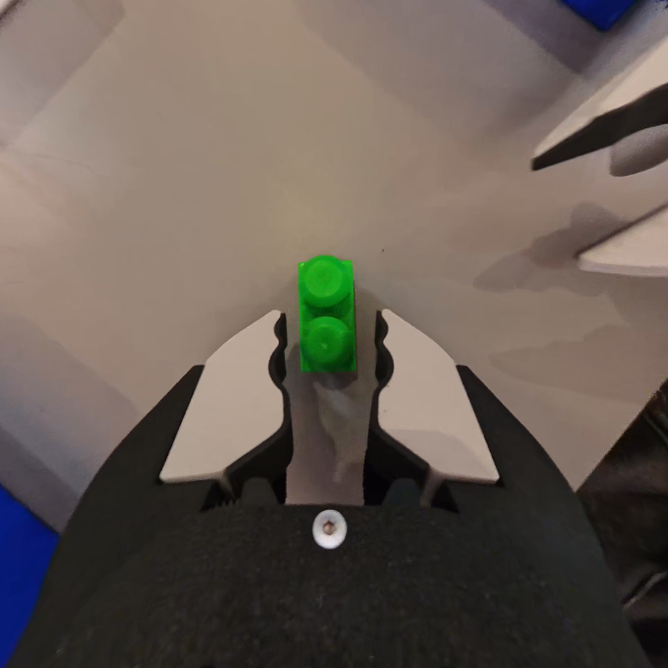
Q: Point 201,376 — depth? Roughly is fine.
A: roughly 3 inches
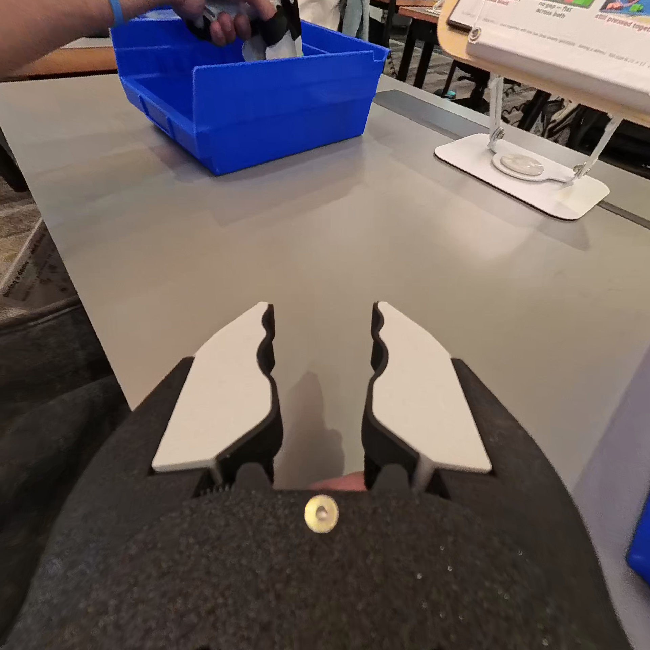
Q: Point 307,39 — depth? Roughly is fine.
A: roughly 18 inches
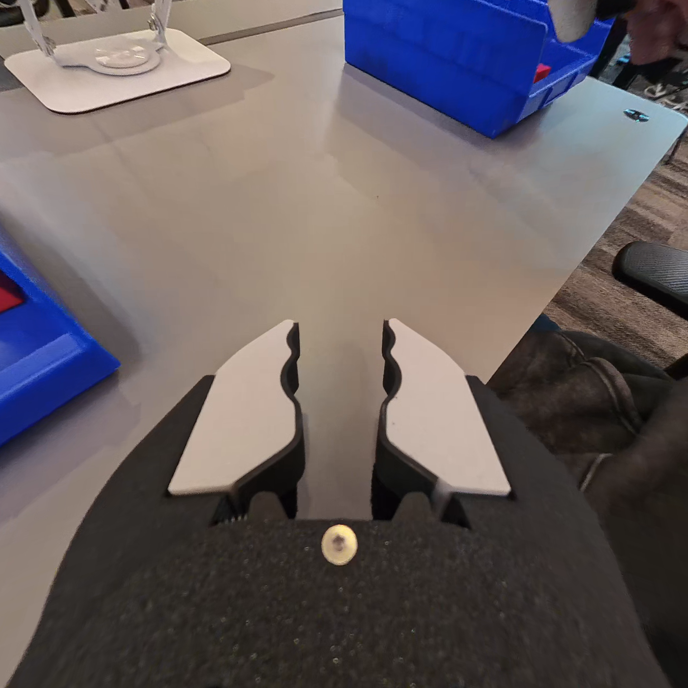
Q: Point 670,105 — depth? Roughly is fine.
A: roughly 86 inches
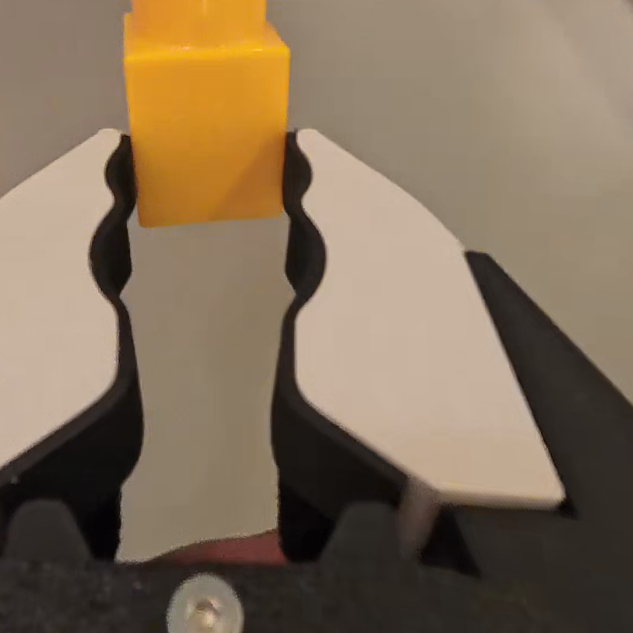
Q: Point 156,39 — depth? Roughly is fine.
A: roughly 4 inches
